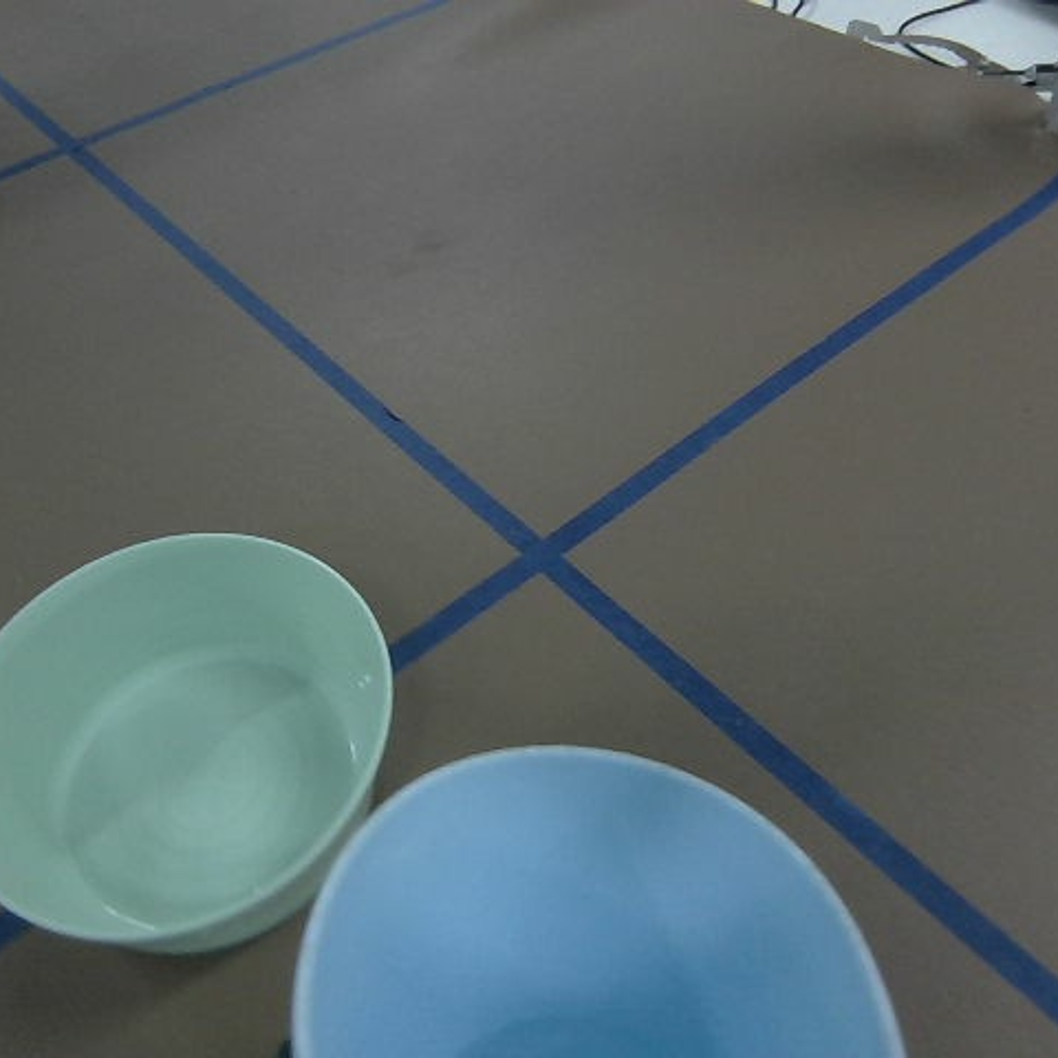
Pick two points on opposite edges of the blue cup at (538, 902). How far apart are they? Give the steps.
Physical size ≈ 8.6 cm
Opposite edges: (316, 902), (843, 902)
Apparent size = 843 - 316 = 527 px
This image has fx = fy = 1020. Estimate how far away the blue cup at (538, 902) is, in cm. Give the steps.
Depth = focal length × physical size / apparent size = 1020 × 8.6 / 527 = 16.6 cm
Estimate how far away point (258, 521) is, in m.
0.377
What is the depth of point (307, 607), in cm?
31.0
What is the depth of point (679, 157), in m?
0.526
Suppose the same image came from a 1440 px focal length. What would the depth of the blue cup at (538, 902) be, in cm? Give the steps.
Depth = focal length × physical size / apparent size = 1440 × 8.6 / 527 = 23.5 cm
